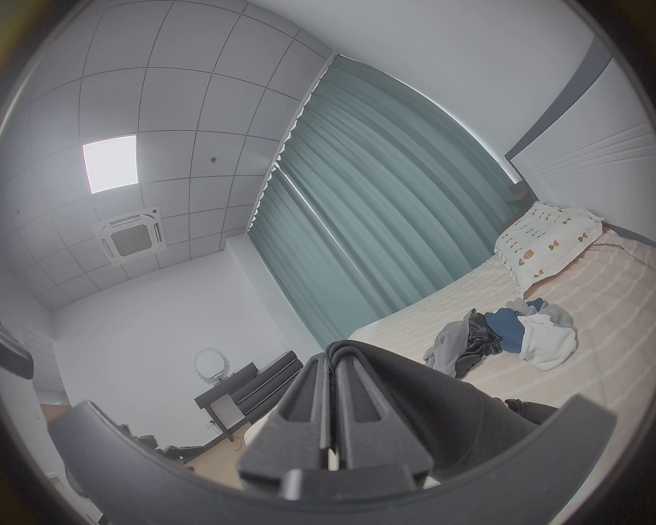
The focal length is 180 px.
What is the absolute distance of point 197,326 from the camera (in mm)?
2396

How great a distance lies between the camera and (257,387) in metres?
2.131

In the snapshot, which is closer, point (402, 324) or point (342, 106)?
point (402, 324)

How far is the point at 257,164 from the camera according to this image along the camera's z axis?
7.294ft

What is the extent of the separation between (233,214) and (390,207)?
2516 millimetres

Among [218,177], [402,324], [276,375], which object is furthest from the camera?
[276,375]

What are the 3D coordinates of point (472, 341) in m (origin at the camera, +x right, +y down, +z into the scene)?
(0.460, 0.250, 0.435)

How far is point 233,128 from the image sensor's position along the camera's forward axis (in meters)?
1.531

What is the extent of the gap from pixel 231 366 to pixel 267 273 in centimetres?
171.8

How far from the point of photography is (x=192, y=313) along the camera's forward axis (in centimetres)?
245.3

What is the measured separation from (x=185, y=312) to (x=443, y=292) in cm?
350.2

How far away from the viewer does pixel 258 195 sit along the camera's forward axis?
2764mm

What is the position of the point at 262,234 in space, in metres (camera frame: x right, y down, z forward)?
(-1.191, -0.517, 3.104)

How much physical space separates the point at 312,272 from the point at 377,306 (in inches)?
40.18

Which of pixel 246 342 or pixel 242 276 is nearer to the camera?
pixel 246 342

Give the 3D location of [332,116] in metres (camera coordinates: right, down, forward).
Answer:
(0.058, -1.617, 1.615)

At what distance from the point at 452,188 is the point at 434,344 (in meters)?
1.291

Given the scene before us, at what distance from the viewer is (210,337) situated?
2419 millimetres

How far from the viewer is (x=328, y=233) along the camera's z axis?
214.4 centimetres

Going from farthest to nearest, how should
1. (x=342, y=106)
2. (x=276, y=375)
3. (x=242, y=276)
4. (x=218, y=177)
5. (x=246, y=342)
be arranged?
(x=242, y=276) > (x=246, y=342) > (x=276, y=375) > (x=218, y=177) > (x=342, y=106)

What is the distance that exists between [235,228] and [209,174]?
1.370m

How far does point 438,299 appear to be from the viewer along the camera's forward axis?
3.529 feet

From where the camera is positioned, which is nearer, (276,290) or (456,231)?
(456,231)
